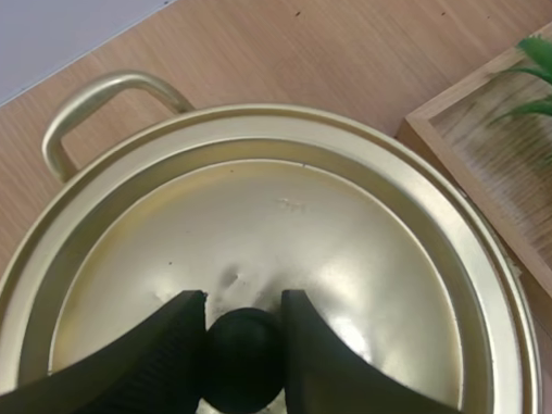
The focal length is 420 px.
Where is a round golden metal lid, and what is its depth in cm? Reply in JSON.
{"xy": [241, 203], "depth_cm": 14.5}
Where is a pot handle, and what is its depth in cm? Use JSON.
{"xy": [93, 95], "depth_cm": 14.0}
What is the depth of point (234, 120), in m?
0.149
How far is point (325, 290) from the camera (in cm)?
13.7
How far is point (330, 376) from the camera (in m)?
0.072
